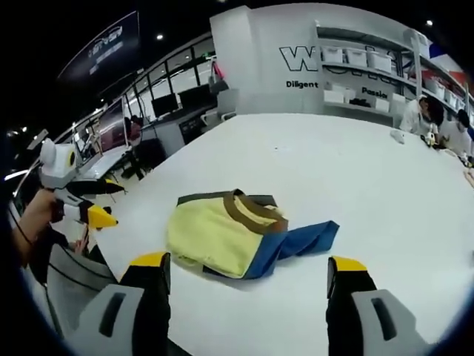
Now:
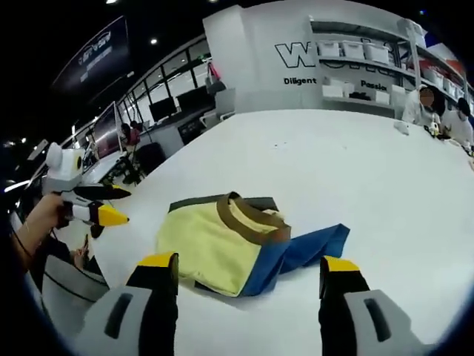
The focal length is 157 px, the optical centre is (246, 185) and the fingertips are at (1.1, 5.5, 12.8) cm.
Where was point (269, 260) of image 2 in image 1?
[269, 248]
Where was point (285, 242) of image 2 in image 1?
[283, 234]
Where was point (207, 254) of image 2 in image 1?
[215, 242]
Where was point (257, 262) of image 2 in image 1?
[259, 250]
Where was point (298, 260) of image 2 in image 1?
[294, 249]
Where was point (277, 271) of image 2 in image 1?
[275, 257]
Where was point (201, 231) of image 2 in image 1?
[209, 222]
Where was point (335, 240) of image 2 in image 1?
[326, 234]
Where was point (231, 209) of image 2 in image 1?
[236, 204]
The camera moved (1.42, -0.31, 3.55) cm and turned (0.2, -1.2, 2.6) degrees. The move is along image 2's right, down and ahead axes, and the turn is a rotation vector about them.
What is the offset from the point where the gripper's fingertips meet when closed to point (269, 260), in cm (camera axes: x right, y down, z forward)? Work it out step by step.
Same point in image 1: (269, 248)
Lens distortion: too large to triangulate
Depth by eye ≈ 17.2 cm
Right of the camera ≈ 2.9 cm
Down from the camera ≈ 9.0 cm
From the fingertips = (right, down, depth) − fingertips = (2.9, 9.0, 17.2) − (1.1, 5.5, 12.8) = (1.8, 3.5, 4.4) cm
Between the fingers? no
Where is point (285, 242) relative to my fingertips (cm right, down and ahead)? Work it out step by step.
Same point in image 1: (283, 234)
Lens distortion: too large to triangulate
Depth by eye ≈ 18.6 cm
Right of the camera ≈ 5.0 cm
Down from the camera ≈ 7.3 cm
From the fingertips = (right, down, depth) − fingertips = (5.0, 7.3, 18.6) − (1.1, 5.5, 12.8) = (3.9, 1.8, 5.8) cm
Between the fingers? no
